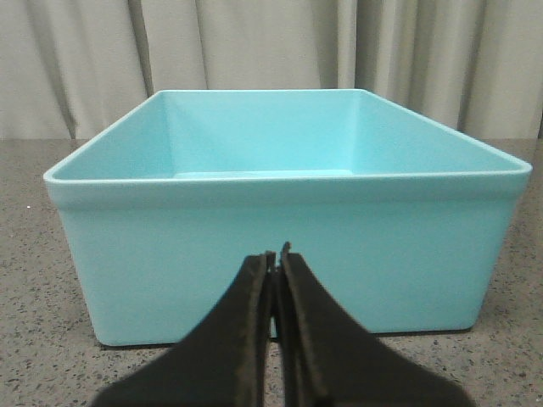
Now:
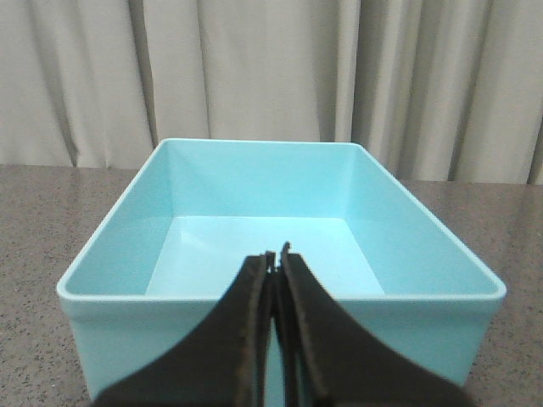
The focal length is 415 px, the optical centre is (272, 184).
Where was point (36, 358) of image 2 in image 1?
[33, 289]
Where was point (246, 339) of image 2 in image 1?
on the gripper
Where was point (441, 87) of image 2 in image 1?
[445, 40]
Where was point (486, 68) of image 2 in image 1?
[490, 19]
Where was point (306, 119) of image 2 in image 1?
[307, 79]
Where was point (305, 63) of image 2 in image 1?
[303, 19]
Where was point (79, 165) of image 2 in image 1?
[78, 137]
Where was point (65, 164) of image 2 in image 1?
[64, 137]
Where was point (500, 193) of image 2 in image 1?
[510, 146]
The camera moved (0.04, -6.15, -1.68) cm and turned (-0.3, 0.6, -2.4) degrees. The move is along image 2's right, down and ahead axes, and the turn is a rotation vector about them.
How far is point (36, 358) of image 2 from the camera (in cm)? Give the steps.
Match in image 1: (33, 289)
Lens distortion: small
Corrected for the turn = (33, 289) rotated by (0.3, -0.6, 2.4) degrees = (23, 277)
Disparity in y = 277 - 358 = -81 px
Pixels from centre = 277 - 184 = 93 px
Depth = (focal length * move down - pixels from centre * move ahead) / disparity = (415 * (-6.15) - 93 * (-1.68)) / (-81) = (-2552.25 - (-156.24)) / (-81) = -2396.01 / (-81) = 29.6 cm
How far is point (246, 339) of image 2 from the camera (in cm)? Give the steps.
Match in image 1: it moves with the camera, so can't triangulate
Depth ≈ 7.3 cm
